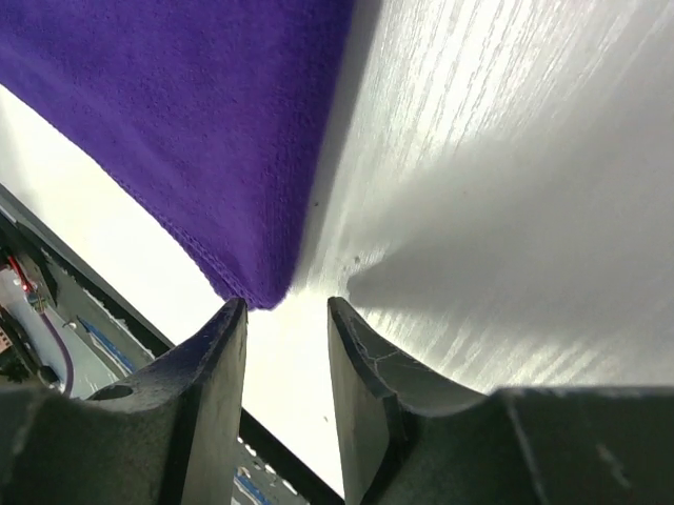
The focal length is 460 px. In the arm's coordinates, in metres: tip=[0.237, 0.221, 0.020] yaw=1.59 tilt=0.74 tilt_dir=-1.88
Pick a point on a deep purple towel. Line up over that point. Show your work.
Deep purple towel: pixel (182, 84)
Going straight down, the gripper lands at: (314, 282)
Error right in the image ≈ -0.051 m
Error up in the image ≈ 0.059 m
Image right, in the arm's axes = (cos(yaw), sin(yaw)) = (cos(1.59), sin(1.59)) = (-0.019, 1.000)
Image up, in the arm's axes = (-sin(yaw), cos(yaw)) = (-1.000, -0.019)
Move = error right × image right + error up × image up = -0.051 × (-0.019, 1.000) + 0.059 × (-1.000, -0.019) = (-0.058, -0.052) m
New position = tip + move = (0.237, 0.221) + (-0.058, -0.052) = (0.179, 0.169) m
Distance to move = √((-0.058)² + (-0.052)²) = 0.078 m
Lined up before moving (within 0.02 m)? 0.078 ≥ 0.02, so no
